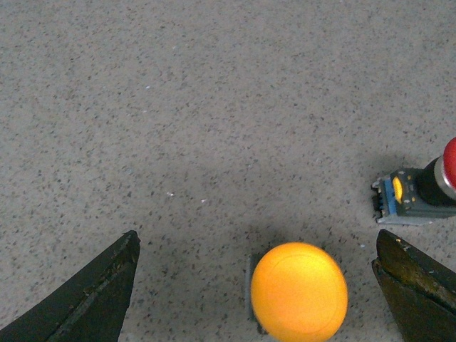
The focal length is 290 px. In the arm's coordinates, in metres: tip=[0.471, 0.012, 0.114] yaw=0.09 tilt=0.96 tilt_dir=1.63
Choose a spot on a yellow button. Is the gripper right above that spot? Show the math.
Yellow button: at (299, 291)
Going straight down, the gripper lands at: (233, 265)
Error right in the image: about 0.018 m
Error up in the image: about -0.018 m
Image right, in the arm's axes = (cos(yaw), sin(yaw)) = (cos(0.09), sin(0.09)) = (0.996, 0.090)
Image up, in the arm's axes = (-sin(yaw), cos(yaw)) = (-0.090, 0.996)
Move = error right * image right + error up * image up = 0.018 * (0.996, 0.090) + (-0.018) * (-0.090, 0.996) = (0.020, -0.016) m
Goal = tip + move = (0.471, 0.012) + (0.020, -0.016) = (0.491, -0.004) m
Distance to move = sqrt(0.020^2 + (-0.016)^2) = 0.026 m
Lined up (within 0.02 m)? 0.026 >= 0.02, so no
